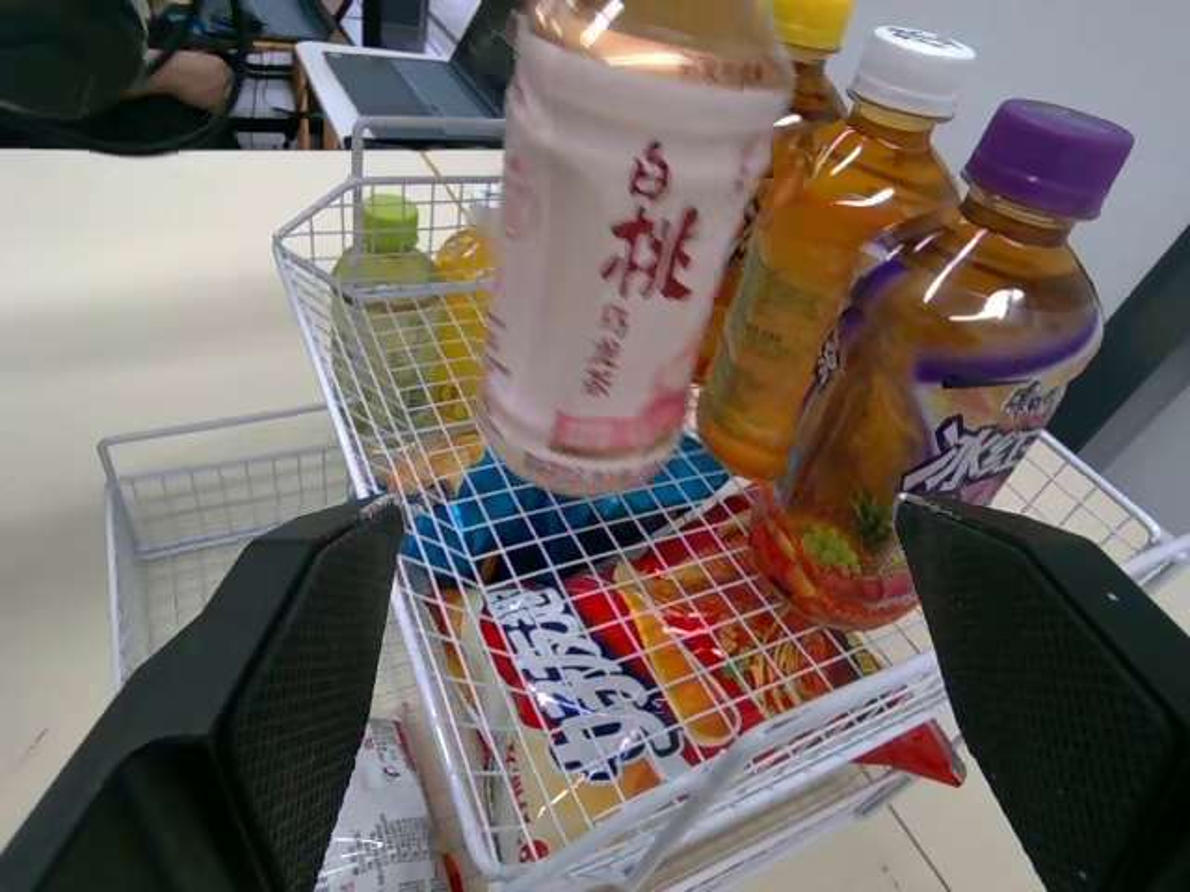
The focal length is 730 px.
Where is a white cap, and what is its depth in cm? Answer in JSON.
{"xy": [912, 65], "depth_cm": 19.5}
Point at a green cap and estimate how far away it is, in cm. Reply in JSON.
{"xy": [391, 218], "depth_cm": 35.8}
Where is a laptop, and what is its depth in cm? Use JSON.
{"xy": [382, 84], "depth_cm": 109.7}
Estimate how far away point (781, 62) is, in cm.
15.9
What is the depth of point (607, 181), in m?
0.15
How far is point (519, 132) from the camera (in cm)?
15.8
